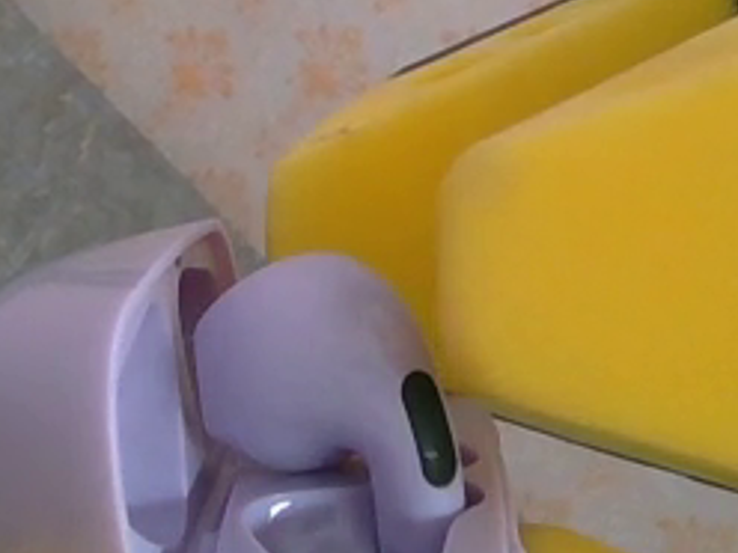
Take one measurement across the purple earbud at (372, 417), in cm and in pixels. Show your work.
Real size ≈ 2.1 cm
Edge pixels: (220, 298), (464, 488)
Apparent size = √((464 − 220)² + (488 − 298)²) = 309 px
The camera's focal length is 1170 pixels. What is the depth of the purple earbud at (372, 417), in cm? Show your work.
Distance = focal length × real size / apparent size = 1170 × 2.1 / 309 = 8.0 cm
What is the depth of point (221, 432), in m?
0.08
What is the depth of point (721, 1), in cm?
12.2
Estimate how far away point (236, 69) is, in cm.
75.0
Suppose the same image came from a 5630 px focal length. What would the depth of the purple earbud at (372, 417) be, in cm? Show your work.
Distance = focal length × real size / apparent size = 5630 × 2.1 / 309 = 38.3 cm
